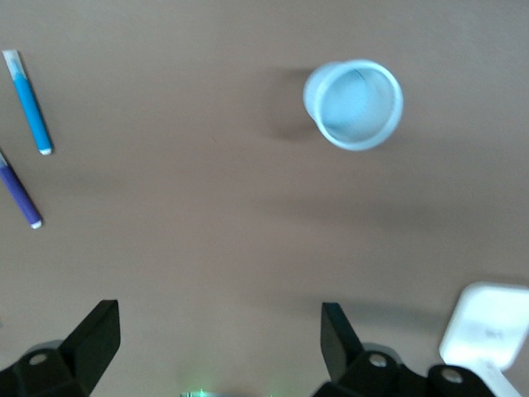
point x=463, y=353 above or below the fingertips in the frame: below
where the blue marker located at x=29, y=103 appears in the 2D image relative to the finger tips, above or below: above
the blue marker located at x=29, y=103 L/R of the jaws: left
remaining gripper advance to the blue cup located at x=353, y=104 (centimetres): 29.7
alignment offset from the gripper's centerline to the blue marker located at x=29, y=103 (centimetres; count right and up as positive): -26.9, +13.3
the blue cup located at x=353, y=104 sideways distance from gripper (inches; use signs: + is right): +6.0
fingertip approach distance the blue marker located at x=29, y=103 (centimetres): 29.8
